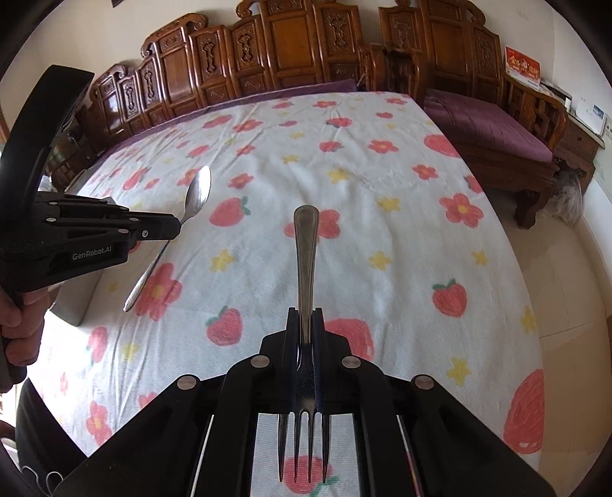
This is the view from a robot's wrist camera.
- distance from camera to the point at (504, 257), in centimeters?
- It's about 17.7 cm away.
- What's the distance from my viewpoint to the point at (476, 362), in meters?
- Maybe 0.132 m.
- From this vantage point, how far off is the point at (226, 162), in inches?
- Depth: 13.6 in.
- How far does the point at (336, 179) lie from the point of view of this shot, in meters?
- Maybe 0.273 m.
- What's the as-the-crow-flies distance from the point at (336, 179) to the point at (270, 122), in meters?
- That's roughly 0.256 m.
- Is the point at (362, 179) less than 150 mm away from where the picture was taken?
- No.
